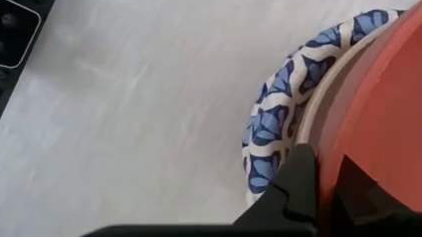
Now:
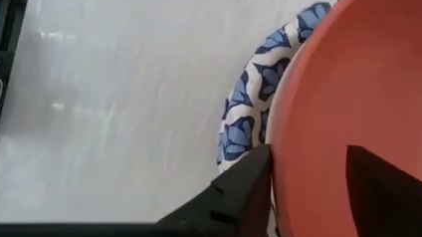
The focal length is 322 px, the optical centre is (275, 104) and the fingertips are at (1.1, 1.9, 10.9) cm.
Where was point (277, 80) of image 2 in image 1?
[319, 76]
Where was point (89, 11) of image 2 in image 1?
out of view
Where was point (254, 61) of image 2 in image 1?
[303, 53]
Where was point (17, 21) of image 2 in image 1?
out of view
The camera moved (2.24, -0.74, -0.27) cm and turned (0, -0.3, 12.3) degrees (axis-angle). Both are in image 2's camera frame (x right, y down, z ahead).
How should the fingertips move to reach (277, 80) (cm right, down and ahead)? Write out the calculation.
In image 1: (319, 76)
Lens distortion: small
Without the rotation = (319, 76) rotated by (0, 0.3, -12.3) degrees = (314, 67)
Parallax in x = 314 - 277 = 37 px
Pixels from centre = 314 - 275 = 39 px
Depth = (focal length * move right - pixels from centre * move ahead) / parallax = (322 * 2.24 - 39 * (-0.27)) / 37 = (721.28 - (-10.53)) / 37 = 731.81 / 37 = 19.8 cm
Right of the camera = (x - centre x) * depth / focal length = (277 - 275) * 19.8 / 322 = 0.1 cm
Down from the camera = (y - centre y) * depth / focal length = (80 - 104) * 19.8 / 322 = -1.5 cm
From the fingertips = (right, down, depth) - fingertips = (0.1, -1.5, 19.8) - (1.1, 1.9, 10.9) = (-1.0, -3.4, 8.9) cm
Between the fingers? no
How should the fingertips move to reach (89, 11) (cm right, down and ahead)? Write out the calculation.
In image 1: out of view, so can't triangulate
Depth ≈ 24.6 cm
Right of the camera ≈ -14.4 cm
Down from the camera ≈ -7.2 cm
From the fingertips = (right, down, depth) - fingertips = (-14.4, -7.2, 24.6) - (1.1, 1.9, 10.9) = (-15.5, -9.1, 13.7) cm
Between the fingers? no
